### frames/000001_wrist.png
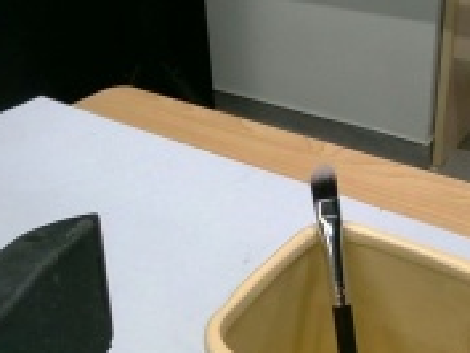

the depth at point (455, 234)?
Around 375 millimeters.
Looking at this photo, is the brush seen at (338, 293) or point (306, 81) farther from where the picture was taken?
I think point (306, 81).
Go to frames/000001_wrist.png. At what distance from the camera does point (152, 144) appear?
I'd estimate 526 millimeters.
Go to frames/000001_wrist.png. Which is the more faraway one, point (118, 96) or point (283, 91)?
Probably point (283, 91).
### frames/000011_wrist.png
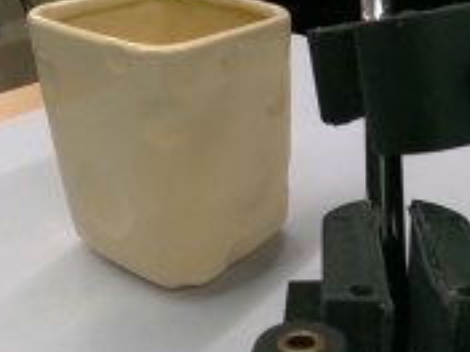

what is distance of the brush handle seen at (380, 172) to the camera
Looks like 94 millimeters.
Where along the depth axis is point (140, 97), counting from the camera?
Somewhere near 208 millimeters.
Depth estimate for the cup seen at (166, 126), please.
211 millimeters.
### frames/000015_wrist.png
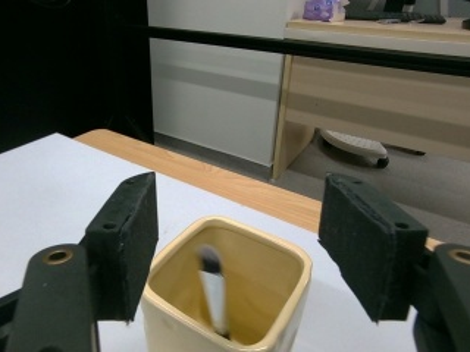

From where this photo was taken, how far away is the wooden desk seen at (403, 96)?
Around 1219 millimeters.
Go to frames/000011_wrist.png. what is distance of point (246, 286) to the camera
Roughly 259 millimeters from the viewpoint.
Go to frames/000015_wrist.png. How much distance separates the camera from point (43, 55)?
1220 millimeters or so.
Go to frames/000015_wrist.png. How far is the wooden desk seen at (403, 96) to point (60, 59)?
I get 1365 millimeters.
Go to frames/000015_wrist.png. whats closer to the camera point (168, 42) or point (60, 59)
The nearer one is point (60, 59).
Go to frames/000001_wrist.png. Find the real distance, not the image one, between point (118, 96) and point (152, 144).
Looks like 170 millimeters.
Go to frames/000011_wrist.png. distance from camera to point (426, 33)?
The camera is 94 millimeters from point (426, 33).
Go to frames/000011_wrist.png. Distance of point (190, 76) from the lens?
It's about 206 millimeters away.
